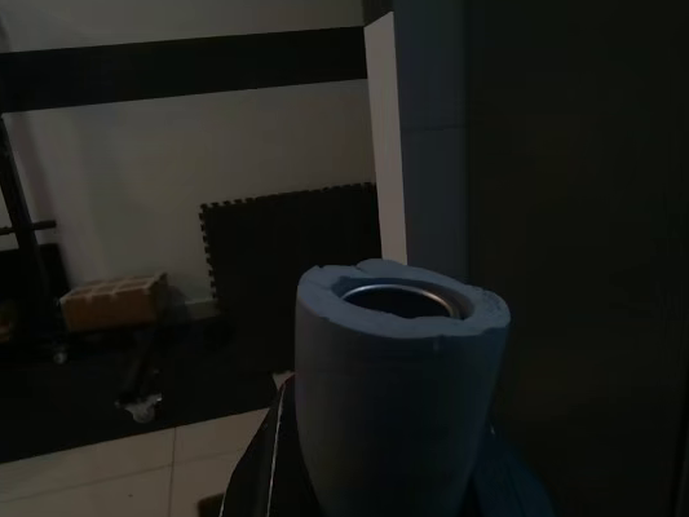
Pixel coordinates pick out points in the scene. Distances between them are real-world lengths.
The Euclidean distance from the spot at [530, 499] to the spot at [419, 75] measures 884 mm.
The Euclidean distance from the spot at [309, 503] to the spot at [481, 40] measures 875 mm.
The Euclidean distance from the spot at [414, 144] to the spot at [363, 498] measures 880 mm.
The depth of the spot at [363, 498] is 62 mm.
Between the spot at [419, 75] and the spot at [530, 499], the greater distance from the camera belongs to the spot at [419, 75].
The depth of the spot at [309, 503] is 65 mm.
